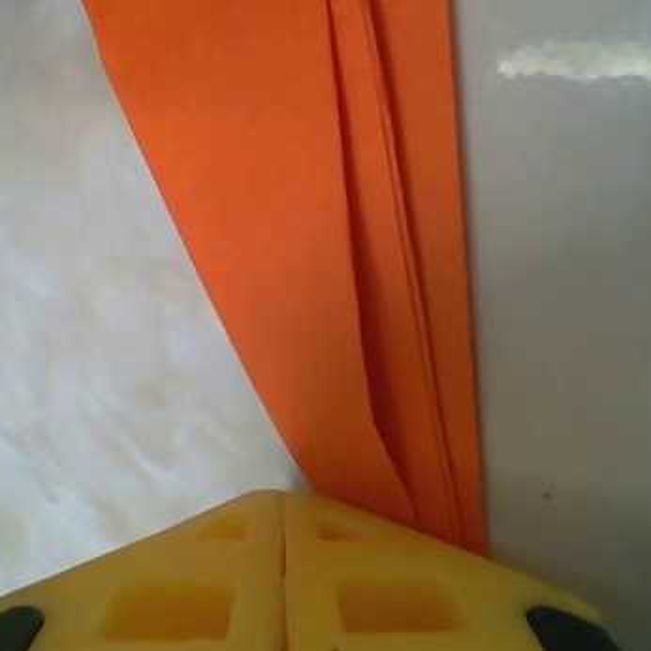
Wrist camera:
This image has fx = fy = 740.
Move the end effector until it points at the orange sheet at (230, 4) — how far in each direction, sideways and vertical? 7 mm left / 62 mm up
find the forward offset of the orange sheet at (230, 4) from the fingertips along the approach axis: 13 mm
